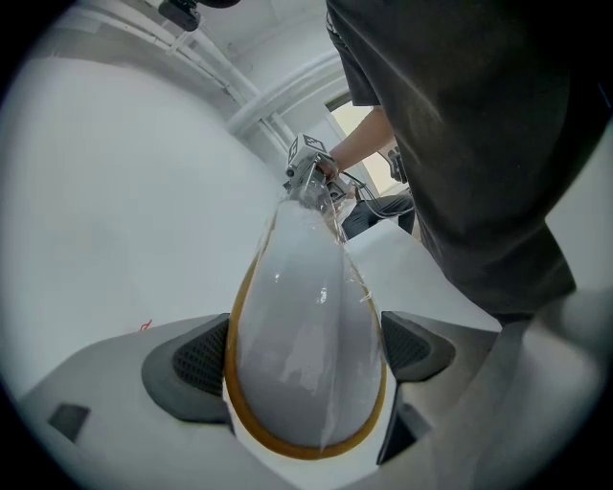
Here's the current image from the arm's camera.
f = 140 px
<question>Estimate the distance between the camera and the point at (387,220). (in inches)</question>
<answer>approximately 19.4 inches</answer>
<question>depth of the point at (264,215) relative to the point at (206,303), how much more
(in inches)</question>
<answer>approximately 26.9 inches</answer>
<question>Depth estimate for the point at (323,127), please. (in inches)</question>
<answer>approximately 66.7 inches</answer>
<question>From the camera, how far is the point at (229,142), in inches?</question>
<answer>approximately 46.8 inches</answer>
<question>How far back from the lens is the point at (435,304), in inches?</question>
<answer>approximately 7.8 inches</answer>
<question>Depth to the point at (434,314), please. (in inches)</question>
<answer>approximately 7.4 inches</answer>
